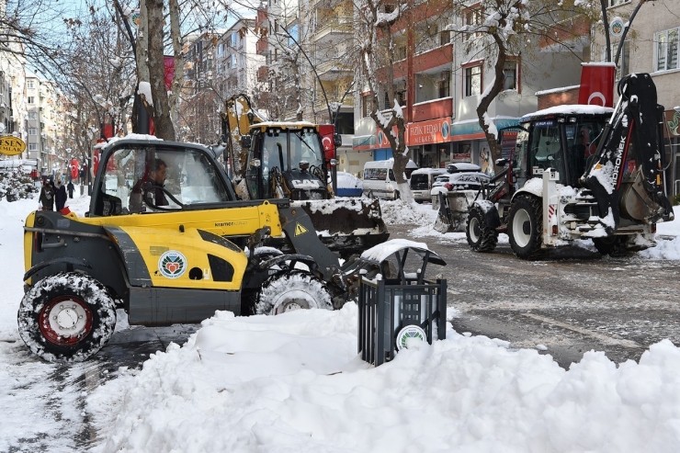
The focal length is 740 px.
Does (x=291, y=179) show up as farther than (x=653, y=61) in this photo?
No

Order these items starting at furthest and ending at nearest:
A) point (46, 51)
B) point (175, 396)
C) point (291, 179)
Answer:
1. point (46, 51)
2. point (291, 179)
3. point (175, 396)

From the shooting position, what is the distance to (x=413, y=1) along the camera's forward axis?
85.3ft

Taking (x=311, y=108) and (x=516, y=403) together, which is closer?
(x=516, y=403)

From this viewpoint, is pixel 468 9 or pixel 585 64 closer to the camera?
pixel 585 64

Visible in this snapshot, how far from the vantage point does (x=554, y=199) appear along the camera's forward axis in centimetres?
1266

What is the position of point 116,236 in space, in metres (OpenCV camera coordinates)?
(-1.91, 0.09, 6.35)

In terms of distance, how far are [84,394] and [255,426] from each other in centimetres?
239

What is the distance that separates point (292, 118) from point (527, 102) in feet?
94.6

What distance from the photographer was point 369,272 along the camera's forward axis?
6750 mm

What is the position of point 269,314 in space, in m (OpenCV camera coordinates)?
(-0.63, 0.79, 6.66)

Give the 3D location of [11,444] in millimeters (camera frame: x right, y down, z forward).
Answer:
(-1943, 1288, 4387)

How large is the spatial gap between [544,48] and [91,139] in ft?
111

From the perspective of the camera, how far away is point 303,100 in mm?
54594

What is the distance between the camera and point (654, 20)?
26.2m

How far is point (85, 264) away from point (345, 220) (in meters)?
6.36

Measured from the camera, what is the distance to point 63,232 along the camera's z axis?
6523 millimetres

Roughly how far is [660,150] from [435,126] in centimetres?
2731

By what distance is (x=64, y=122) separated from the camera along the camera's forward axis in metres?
73.8

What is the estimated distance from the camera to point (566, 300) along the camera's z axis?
8.98 meters

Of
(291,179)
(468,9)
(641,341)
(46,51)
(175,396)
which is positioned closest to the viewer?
(175,396)

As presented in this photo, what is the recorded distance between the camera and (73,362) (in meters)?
6.27

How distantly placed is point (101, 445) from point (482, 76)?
1330 inches
